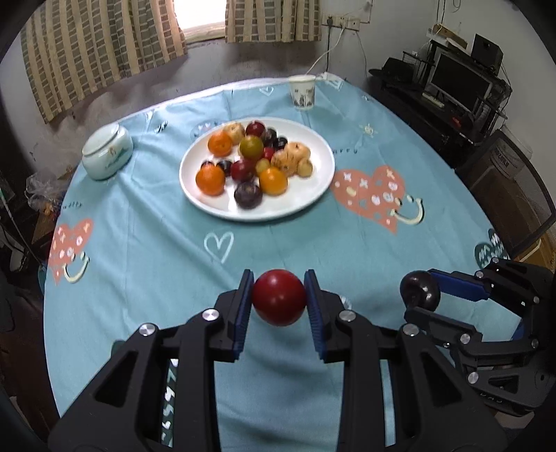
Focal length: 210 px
Q: Find the true width of the red fruit. [millimeters]
A: About 30 millimetres.
Q: Which one is closer up, the white plate or the red fruit?
A: That's the red fruit.
